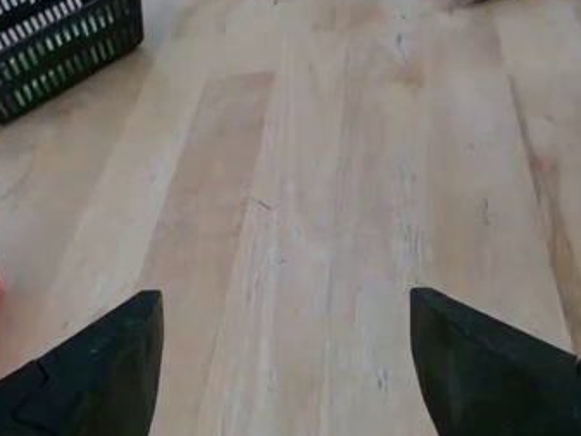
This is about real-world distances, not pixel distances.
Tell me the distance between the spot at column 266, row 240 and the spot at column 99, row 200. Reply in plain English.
Around 10.6cm, point to point.
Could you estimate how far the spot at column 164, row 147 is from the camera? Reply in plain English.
It's about 33.6cm away.
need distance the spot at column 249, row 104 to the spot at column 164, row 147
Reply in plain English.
It's about 6.1cm.
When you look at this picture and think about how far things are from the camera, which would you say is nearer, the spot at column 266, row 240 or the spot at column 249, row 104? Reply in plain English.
The nearer one is the spot at column 266, row 240.
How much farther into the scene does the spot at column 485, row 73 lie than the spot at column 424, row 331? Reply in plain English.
About 24.2cm.
